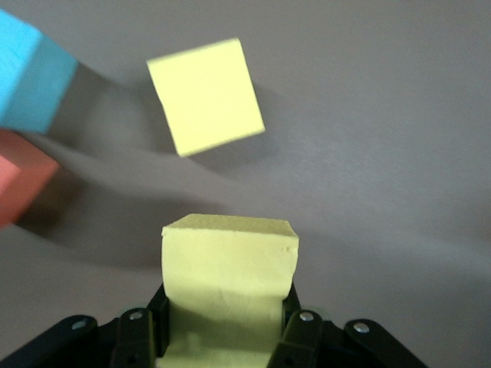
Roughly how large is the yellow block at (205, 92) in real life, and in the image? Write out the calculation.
True span ≈ 6.0 cm
Opposite edges: (192, 49), (221, 144)
Span in the image = sqrt((221 - 192)^2 + (144 - 49)^2) = 99 px
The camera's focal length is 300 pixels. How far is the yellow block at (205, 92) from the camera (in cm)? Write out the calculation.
Distance = focal length * true span / span in the image = 300 * 6.0 / 99 = 18.2 cm
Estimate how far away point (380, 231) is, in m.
0.292
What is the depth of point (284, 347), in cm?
9.0
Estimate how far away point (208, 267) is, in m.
0.126
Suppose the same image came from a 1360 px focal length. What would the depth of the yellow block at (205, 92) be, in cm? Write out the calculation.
Distance = focal length * true span / span in the image = 1360 * 6.0 / 99 = 82.4 cm
